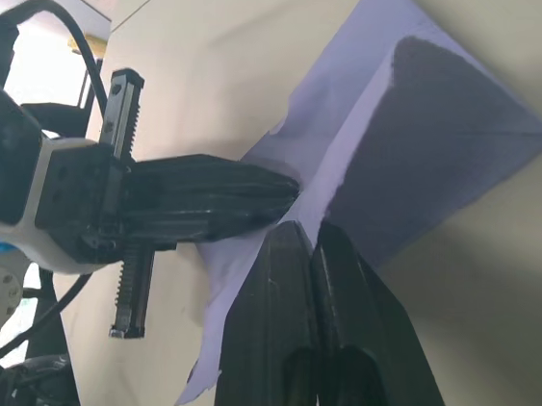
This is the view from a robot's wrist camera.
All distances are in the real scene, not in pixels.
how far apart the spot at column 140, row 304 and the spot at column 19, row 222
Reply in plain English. They're about 5.8 cm apart.
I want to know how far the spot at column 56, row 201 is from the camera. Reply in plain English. About 14.1 cm.
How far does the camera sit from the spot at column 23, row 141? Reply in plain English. I'd say 13.5 cm.
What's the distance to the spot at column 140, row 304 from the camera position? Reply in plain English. Estimated at 16.4 cm.
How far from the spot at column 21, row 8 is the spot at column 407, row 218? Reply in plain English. approx 15.7 cm
